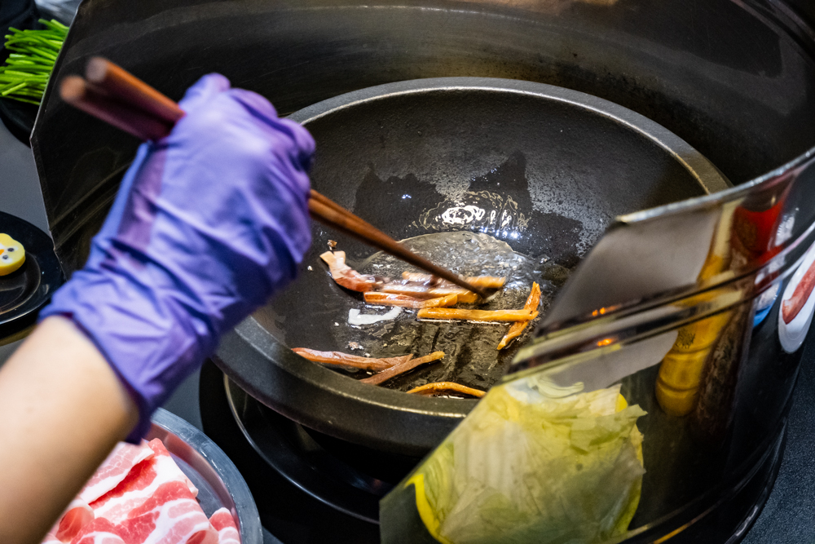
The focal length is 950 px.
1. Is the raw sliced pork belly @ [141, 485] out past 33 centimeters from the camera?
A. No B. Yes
B
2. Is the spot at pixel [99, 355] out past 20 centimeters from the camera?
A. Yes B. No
A
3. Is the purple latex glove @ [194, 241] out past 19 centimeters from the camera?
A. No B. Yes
B
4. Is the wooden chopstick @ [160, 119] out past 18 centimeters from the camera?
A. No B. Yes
B
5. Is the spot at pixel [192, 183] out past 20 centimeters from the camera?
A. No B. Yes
B
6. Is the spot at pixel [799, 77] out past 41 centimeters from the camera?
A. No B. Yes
B
